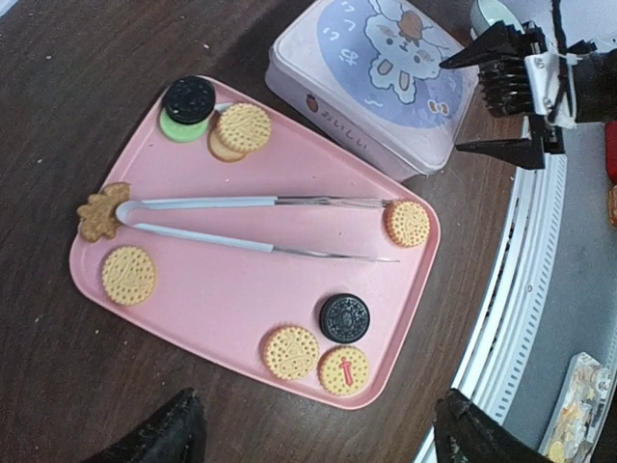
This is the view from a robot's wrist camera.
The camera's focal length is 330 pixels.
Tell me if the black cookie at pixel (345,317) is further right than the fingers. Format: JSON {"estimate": true}
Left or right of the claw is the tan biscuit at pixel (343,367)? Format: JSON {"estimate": "right"}
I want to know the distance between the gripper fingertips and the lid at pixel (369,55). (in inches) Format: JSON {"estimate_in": 10.8}
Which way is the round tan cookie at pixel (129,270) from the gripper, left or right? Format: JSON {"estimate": "left"}
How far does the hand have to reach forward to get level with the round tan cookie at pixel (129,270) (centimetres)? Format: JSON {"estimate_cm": 13.5}
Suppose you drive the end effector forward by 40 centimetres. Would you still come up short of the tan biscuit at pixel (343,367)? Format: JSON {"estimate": false}
